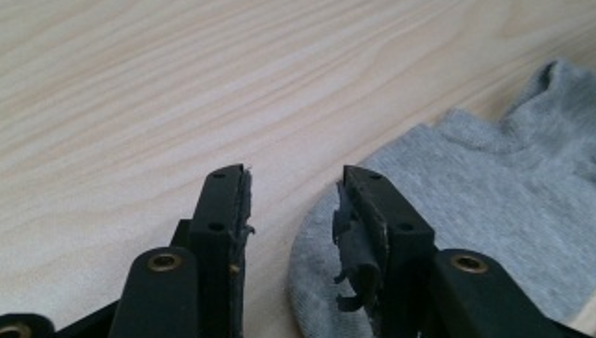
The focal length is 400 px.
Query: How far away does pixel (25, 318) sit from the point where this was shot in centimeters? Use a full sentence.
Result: In camera coordinates, pixel (25, 318) has a depth of 5.9 centimetres.
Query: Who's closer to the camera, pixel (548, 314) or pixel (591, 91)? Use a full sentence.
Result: Of pixel (548, 314) and pixel (591, 91), the lower depth value goes to pixel (548, 314).
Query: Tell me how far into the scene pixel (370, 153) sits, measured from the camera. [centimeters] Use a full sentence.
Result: Looking through the camera, pixel (370, 153) is about 16.4 centimetres away.
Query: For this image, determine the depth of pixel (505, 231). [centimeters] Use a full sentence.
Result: Pixel (505, 231) has a depth from the camera of 15.3 centimetres.
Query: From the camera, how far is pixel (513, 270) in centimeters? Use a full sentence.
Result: Pixel (513, 270) is at a depth of 14.5 centimetres.
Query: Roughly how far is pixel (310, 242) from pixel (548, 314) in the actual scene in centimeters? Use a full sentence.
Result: Pixel (548, 314) lies at a distance from pixel (310, 242) of about 8.1 centimetres.
